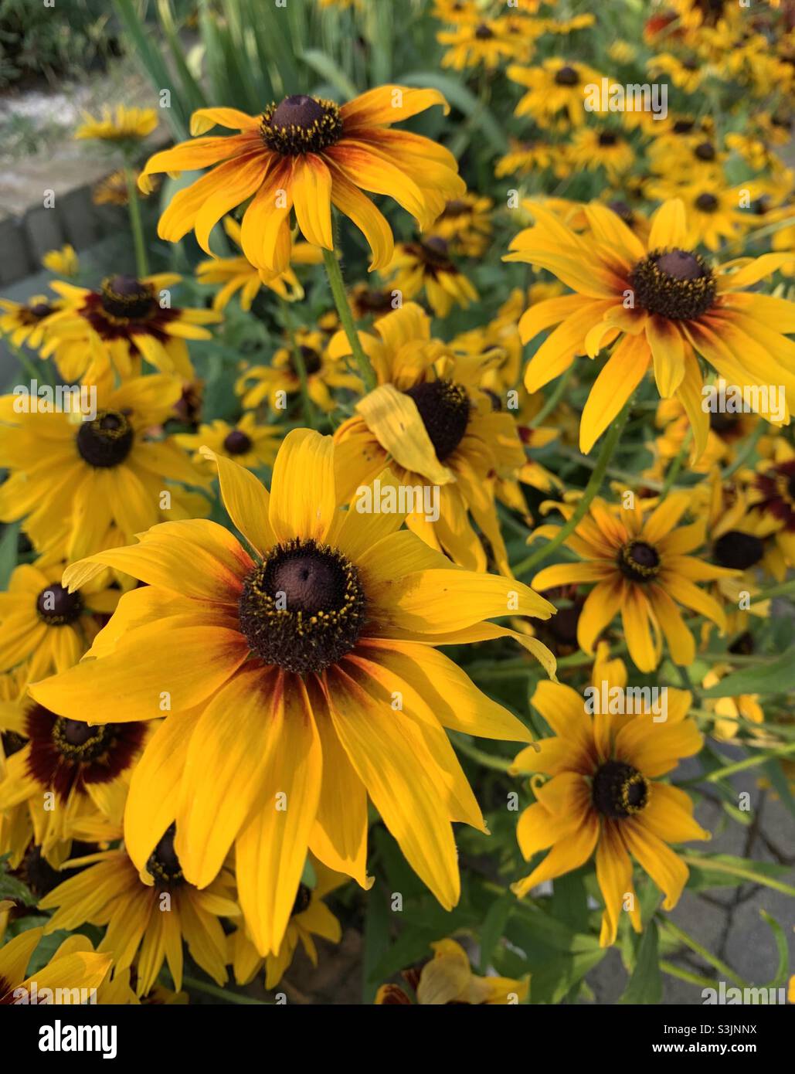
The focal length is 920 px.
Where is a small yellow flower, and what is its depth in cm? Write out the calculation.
Position in the image: (453, 982)
Opposite edges: (382, 985), (528, 983)
Size in pixels = sqrt((528 - 382)^2 + (985 - 983)^2) = 146 px
Real size ≈ 3.9 cm
Depth = focal length * real size / size in pixels = 920 * 3.9 / 146 = 24.6 cm
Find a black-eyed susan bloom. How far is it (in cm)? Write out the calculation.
Position in the image: (294, 683)
Opposite edges: (277, 949), (286, 438)
Size in pixels = sqrt((286 - 277)^2 + (949 - 438)^2) = 511 px
Real size ≈ 9.5 cm
Depth = focal length * real size / size in pixels = 920 * 9.5 / 511 = 17.1 cm
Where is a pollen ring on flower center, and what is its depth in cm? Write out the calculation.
Position in the image: (303, 607)
Opposite edges: (286, 671), (319, 545)
Size in pixels = sqrt((319 - 286)^2 + (671 - 545)^2) = 130 px
Real size ≈ 2.4 cm
Depth = focal length * real size / size in pixels = 920 * 2.4 / 130 = 17.0 cm
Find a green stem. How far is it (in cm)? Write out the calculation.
Position in the image: (582, 498)
Opposite edges: (520, 576), (630, 402)
Size in pixels = sqrt((630 - 520)^2 + (576 - 402)^2) = 206 px
Real size ≈ 5.3 cm
Depth = focal length * real size / size in pixels = 920 * 5.3 / 206 = 23.7 cm
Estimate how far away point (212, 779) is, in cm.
15.9
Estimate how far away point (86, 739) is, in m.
0.237
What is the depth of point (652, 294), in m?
0.222
